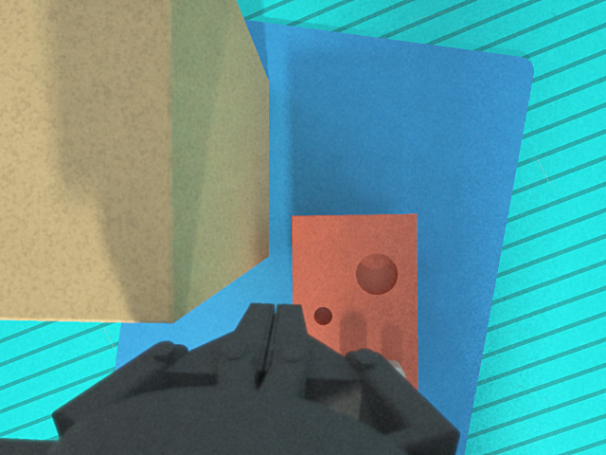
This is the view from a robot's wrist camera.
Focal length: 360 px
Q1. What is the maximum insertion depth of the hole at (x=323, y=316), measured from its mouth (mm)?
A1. About 7 mm

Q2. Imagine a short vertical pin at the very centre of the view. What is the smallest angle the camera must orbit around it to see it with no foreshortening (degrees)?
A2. About 86°

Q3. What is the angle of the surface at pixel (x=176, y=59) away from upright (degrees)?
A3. About 0°

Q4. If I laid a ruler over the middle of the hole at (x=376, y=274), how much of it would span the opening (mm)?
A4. About 21 mm

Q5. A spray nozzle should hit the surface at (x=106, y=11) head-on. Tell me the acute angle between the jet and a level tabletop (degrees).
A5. About 90°

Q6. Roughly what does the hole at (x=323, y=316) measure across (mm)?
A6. About 9 mm

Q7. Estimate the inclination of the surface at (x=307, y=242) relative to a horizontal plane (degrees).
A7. About 0°

